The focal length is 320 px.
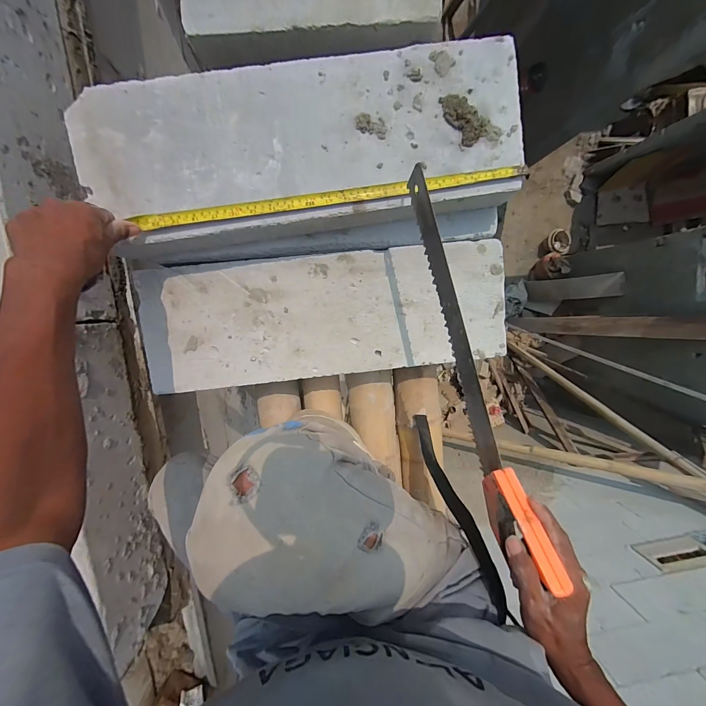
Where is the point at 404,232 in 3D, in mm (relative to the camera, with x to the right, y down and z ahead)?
(83, -194, 524)

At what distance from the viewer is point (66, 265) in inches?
12.34

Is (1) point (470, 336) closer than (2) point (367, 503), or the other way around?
(2) point (367, 503)

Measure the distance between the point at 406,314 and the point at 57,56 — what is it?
76.2 centimetres

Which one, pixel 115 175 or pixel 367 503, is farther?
pixel 115 175

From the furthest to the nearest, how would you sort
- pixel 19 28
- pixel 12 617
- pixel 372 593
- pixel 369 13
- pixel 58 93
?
pixel 58 93 → pixel 19 28 → pixel 369 13 → pixel 372 593 → pixel 12 617

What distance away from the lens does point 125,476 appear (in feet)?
2.052

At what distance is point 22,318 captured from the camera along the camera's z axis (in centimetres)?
26.9

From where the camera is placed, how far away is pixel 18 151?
47.8 centimetres

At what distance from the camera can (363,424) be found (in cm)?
63.1

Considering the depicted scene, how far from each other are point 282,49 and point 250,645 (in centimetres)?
79.1

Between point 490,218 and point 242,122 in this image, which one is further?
point 490,218

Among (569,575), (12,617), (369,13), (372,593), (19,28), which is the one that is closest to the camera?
(12,617)

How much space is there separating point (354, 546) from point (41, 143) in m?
0.746

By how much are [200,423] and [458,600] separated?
90.6 cm

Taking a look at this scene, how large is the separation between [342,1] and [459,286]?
411mm

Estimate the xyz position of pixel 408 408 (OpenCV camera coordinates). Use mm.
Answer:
(110, 110, 646)

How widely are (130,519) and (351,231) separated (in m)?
0.670

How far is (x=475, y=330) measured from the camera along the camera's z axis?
1.806 ft

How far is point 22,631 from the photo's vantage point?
0.171 meters

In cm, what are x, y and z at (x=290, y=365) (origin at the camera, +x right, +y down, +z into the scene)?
(-10.3, 2.2, 53.8)

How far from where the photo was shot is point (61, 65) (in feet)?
1.891

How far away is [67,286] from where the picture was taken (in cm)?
30.4
